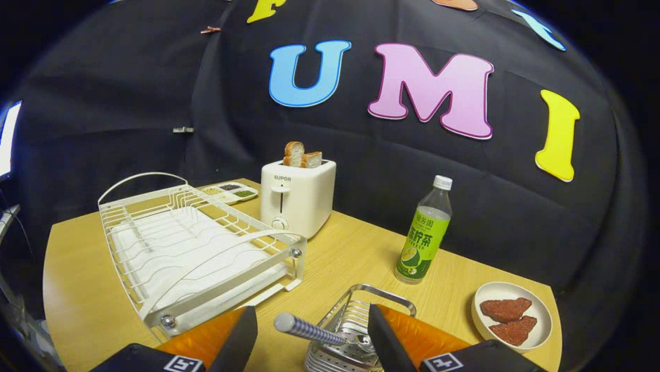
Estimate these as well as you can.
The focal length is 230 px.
The green bottle at <423, 233> vs the small tray at <231, 193>, which is nearer the lens? green bottle
The wooden table at <353, 250> vs the white dish rack at <192, 250>, which is nearer the lens? white dish rack
Pixel <166, 107> vs pixel <390, 255>, which is nearer the lens? pixel <390, 255>
Pixel <434, 232> vs the toaster at <297, 197>, which is nearer the lens? pixel <434, 232>
Pixel <361, 150> vs pixel <501, 185>, which is nearer the lens? pixel <501, 185>
Pixel <268, 87> vs pixel <228, 349>, which is nearer the lens? pixel <228, 349>
In three-dimensional space, how far apart are the white dish rack at <192, 250> and the small tray at <231, 193> (millimetres)? Leave out the unit. 309
